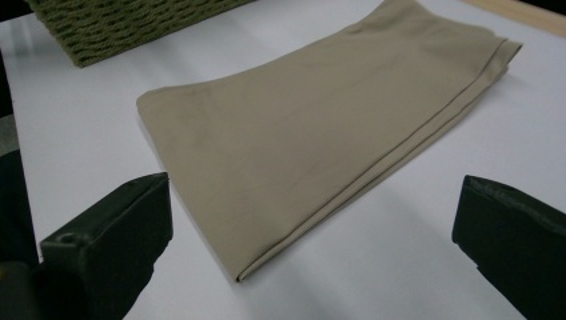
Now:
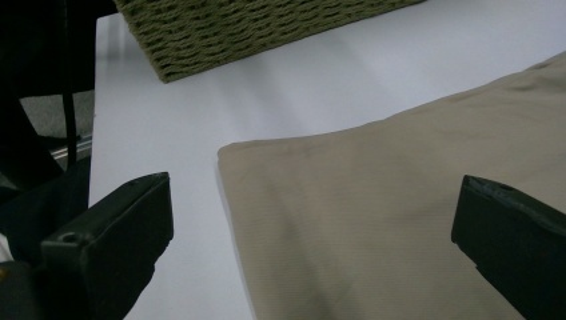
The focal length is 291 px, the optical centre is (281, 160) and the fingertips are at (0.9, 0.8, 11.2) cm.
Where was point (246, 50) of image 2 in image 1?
[152, 33]
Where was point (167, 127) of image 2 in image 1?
[89, 99]
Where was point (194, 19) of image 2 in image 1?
[98, 6]
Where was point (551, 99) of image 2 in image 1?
[371, 35]
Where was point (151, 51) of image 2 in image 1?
[62, 37]
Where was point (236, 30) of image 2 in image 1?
[140, 15]
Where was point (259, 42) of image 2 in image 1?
[162, 25]
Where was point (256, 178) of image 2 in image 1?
[170, 113]
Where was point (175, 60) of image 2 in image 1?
[87, 45]
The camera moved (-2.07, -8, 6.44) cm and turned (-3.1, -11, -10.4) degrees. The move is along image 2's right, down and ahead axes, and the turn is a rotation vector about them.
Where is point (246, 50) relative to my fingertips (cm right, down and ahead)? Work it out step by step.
In image 1: (152, 33)
Lens distortion: small
Without the rotation = (152, 33) rotated by (3.1, 11, 10.4) degrees = (237, 6)
Parallax in y = 6 - 50 = -44 px
Pixels from centre = 6 - 160 = -154 px
Depth = (focal length * move down - pixels from centre * move ahead) / parallax = (291 * (-8) - (-154) * 6.44) / (-44) = (-2328 - (-991.76)) / (-44) = -1336.24 / (-44) = 30.4 cm
Right of the camera ~ -3.7 cm
Down from the camera ~ -11.7 cm
From the fingertips = (right, down, depth) - fingertips = (-3.7, -11.7, 30.4) - (0.9, 0.8, 11.2) = (-4.6, -12.5, 19.2) cm
Between the fingers? no
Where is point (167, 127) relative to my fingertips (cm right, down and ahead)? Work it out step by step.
In image 1: (89, 99)
Lens distortion: small
Without the rotation = (89, 99) rotated by (3.1, 11, 10.4) degrees = (172, 63)
Parallax in y = 63 - 127 = -64 px
Pixels from centre = 63 - 160 = -97 px
Depth = (focal length * move down - pixels from centre * move ahead) / parallax = (291 * (-8) - (-97) * 6.44) / (-64) = (-2328 - (-624.68)) / (-64) = -1703.32 / (-64) = 26.6 cm
Right of the camera = (x - centre x) * depth / focal length = (167 - 281) * 26.6 / 291 = -10.4 cm
Down from the camera = (y - centre y) * depth / focal length = (127 - 160) * 26.6 / 291 = -3.0 cm
From the fingertips = (right, down, depth) - fingertips = (-10.4, -3.0, 26.6) - (0.9, 0.8, 11.2) = (-11.3, -3.8, 15.4) cm
Between the fingers? no
